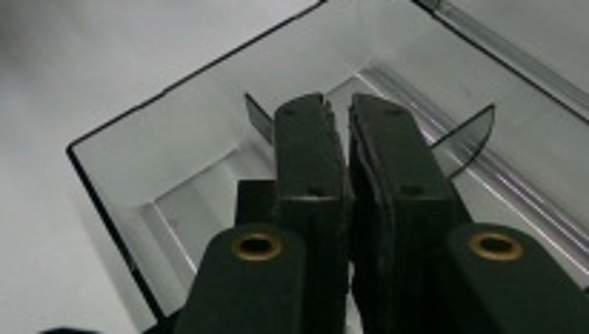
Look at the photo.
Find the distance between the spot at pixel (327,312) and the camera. About 0.079 m.
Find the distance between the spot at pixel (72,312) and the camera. About 0.208 m.
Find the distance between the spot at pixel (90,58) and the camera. About 0.281 m.
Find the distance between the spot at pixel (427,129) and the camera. About 0.226 m.
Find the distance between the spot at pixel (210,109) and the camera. About 0.214 m.
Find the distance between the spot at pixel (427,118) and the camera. About 0.229 m.
